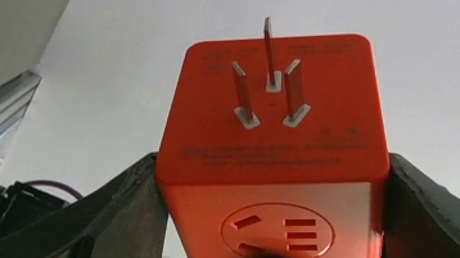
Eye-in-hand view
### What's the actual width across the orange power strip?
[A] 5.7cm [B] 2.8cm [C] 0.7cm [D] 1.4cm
A

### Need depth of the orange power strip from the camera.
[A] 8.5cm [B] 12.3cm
B

